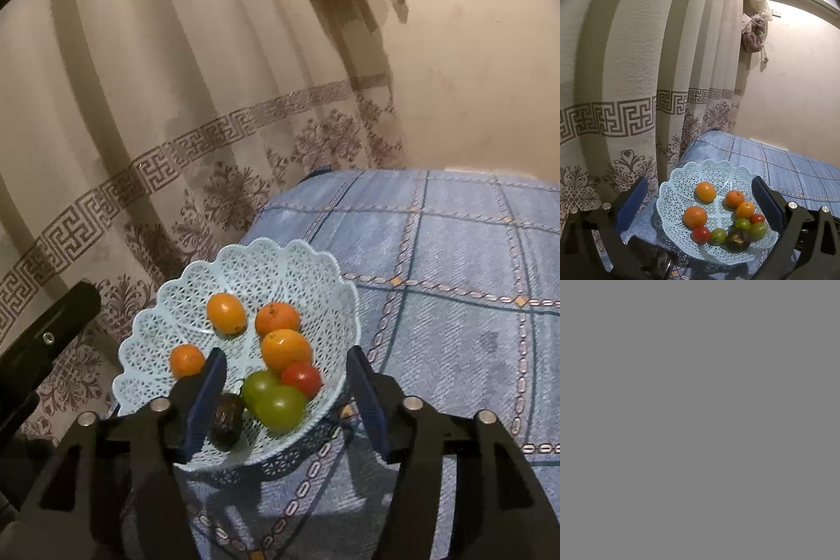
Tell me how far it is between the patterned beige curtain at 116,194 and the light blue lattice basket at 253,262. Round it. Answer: Estimated: 23 cm.
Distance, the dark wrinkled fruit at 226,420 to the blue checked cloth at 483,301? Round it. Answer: 22 cm or so.
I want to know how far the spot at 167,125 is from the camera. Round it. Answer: Looks like 33 cm.
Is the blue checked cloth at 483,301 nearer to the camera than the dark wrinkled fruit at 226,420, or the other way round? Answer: The dark wrinkled fruit is in front.
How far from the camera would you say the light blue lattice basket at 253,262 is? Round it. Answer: Estimated at 27 cm.
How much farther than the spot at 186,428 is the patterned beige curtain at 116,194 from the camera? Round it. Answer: My estimate is 23 cm.
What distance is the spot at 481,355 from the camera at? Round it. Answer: It's about 15 cm away.
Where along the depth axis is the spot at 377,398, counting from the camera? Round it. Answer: About 8 cm.
